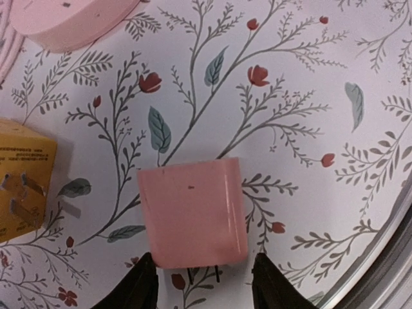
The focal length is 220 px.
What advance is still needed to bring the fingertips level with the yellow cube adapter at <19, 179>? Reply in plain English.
0.8 cm more.
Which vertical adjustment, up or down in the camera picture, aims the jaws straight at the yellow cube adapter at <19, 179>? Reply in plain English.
Up, toward the yellow cube adapter at <19, 179>.
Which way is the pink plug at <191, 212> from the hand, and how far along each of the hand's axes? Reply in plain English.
Shift 0.5 cm to the left, 3.3 cm up and 0.0 cm forward.
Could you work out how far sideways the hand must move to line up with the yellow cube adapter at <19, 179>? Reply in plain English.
Close to 9.5 cm to the left.
